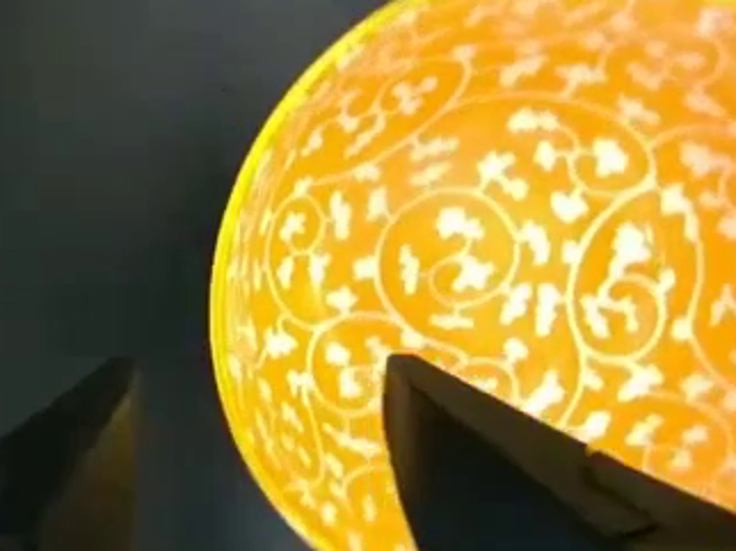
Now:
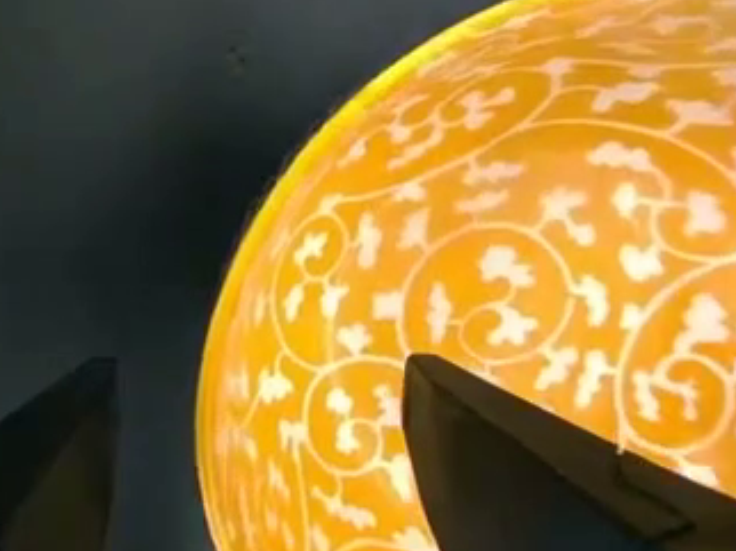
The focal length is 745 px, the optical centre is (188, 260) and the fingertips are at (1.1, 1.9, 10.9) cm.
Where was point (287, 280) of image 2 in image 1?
[278, 253]
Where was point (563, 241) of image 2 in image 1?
[502, 197]
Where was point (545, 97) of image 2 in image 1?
[461, 80]
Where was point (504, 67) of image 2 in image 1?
[418, 59]
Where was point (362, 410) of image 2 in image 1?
[358, 359]
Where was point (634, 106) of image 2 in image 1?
[533, 77]
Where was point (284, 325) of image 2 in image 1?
[281, 292]
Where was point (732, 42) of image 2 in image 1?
[578, 13]
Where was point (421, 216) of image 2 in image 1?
[381, 191]
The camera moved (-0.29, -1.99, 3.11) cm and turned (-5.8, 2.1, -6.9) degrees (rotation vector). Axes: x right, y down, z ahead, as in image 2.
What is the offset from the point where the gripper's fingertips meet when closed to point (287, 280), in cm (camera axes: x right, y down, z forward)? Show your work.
Same point in image 1: (278, 253)
Lens distortion: small
With the camera's turn undone = (278, 253) rotated by (5.8, -2.1, 6.9) degrees = (256, 187)
Disparity in y = 187 - 280 = -93 px
Pixels from centre = 187 - 260 = -73 px
Depth = (focal length * move down - pixels from centre * move ahead) / disparity = (745 * (-1.99) - (-73) * 3.11) / (-93) = (-1482.55 - (-227.03)) / (-93) = -1255.52 / (-93) = 13.5 cm
Right of the camera = (x - centre x) * depth / focal length = (287 - 188) * 13.5 / 745 = 1.8 cm
Down from the camera = (y - centre y) * depth / focal length = (280 - 260) * 13.5 / 745 = 0.4 cm
Offset = (right, down, depth) - fingertips = (1.8, 0.4, 13.5) - (1.1, 1.9, 10.9) = (0.7, -1.5, 2.6) cm
Between the fingers? no
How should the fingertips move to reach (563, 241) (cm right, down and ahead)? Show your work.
Same point in image 1: (502, 197)
Lens distortion: small
With the camera's turn undone = (502, 197) rotated by (5.8, -2.1, 6.9) degrees = (483, 159)
Disparity in y = 159 - 241 = -82 px
Pixels from centre = 159 - 260 = -101 px
Depth = (focal length * move down - pixels from centre * move ahead) / disparity = (745 * (-1.99) - (-101) * 3.11) / (-82) = (-1482.55 - (-314.11)) / (-82) = -1168.44 / (-82) = 14.2 cm
Right of the camera = (x - centre x) * depth / focal length = (563 - 188) * 14.2 / 745 = 7.1 cm
Down from the camera = (y - centre y) * depth / focal length = (241 - 260) * 14.2 / 745 = -0.4 cm
Offset = (right, down, depth) - fingertips = (7.1, -0.4, 14.2) - (1.1, 1.9, 10.9) = (6.0, -2.3, 3.3) cm
Between the fingers? no
